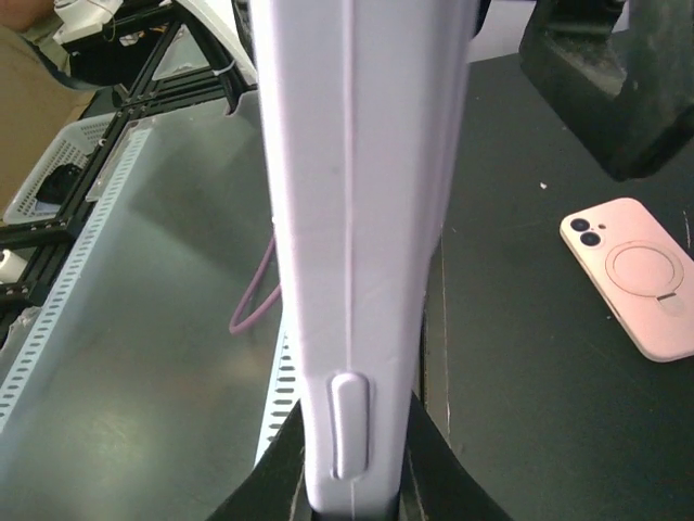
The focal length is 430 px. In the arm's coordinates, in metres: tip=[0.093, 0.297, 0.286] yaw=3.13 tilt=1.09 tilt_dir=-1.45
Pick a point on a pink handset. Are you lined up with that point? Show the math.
Pink handset: pixel (634, 278)
Going straight down, the gripper lands at: (450, 515)
Gap right in the image ≈ 0.179 m
Gap up in the image ≈ 0.168 m
Image right, in the arm's axes = (cos(yaw), sin(yaw)) = (cos(3.13), sin(3.13)) = (-1.000, 0.012)
Image up, in the arm's axes = (-sin(yaw), cos(yaw)) = (-0.012, -1.000)
Move = gap right × image right + gap up × image up = 0.179 × (-1.000, 0.012) + 0.168 × (-0.012, -1.000) = (-0.181, -0.166) m
New position = tip + move = (0.093, 0.297) + (-0.181, -0.166) = (-0.088, 0.131) m
Length of the move = √((-0.181)² + (-0.166)²) = 0.246 m
Lined up (within 0.02 m)? 0.246 ≥ 0.02, so no
